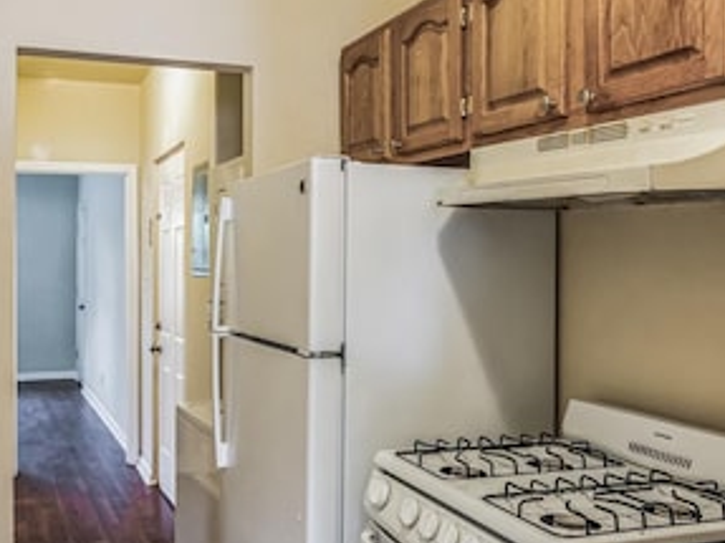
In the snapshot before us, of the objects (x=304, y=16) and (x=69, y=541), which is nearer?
(x=304, y=16)

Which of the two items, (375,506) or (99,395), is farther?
(99,395)

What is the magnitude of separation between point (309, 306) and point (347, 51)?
50.2 inches

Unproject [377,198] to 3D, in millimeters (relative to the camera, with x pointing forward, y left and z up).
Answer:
(2007, -27, 177)

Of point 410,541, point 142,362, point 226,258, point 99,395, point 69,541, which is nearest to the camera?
point 410,541

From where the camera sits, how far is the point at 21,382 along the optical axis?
29.0 ft

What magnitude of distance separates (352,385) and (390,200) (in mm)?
472

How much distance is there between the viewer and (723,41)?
1.46 meters

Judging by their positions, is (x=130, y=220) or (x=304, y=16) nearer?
(x=304, y=16)

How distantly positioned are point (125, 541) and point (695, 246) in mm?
3164

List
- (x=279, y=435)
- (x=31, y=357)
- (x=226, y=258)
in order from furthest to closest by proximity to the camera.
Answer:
1. (x=31, y=357)
2. (x=226, y=258)
3. (x=279, y=435)

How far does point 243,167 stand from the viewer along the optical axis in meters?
2.87

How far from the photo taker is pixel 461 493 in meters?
1.58

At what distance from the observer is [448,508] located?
62.6 inches

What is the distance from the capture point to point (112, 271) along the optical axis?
6898mm

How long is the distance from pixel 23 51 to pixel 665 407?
2.12 metres

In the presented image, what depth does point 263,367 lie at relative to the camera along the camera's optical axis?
2.18m

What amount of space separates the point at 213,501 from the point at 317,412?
1107mm

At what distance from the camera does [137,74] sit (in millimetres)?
5147

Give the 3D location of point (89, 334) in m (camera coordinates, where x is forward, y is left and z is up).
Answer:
(8.09, 2.92, -0.68)

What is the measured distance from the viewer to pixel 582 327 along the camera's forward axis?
2.26 m

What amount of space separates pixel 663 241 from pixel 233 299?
1.21 m

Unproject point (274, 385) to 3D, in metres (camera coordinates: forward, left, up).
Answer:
(2.11, 0.25, -0.31)
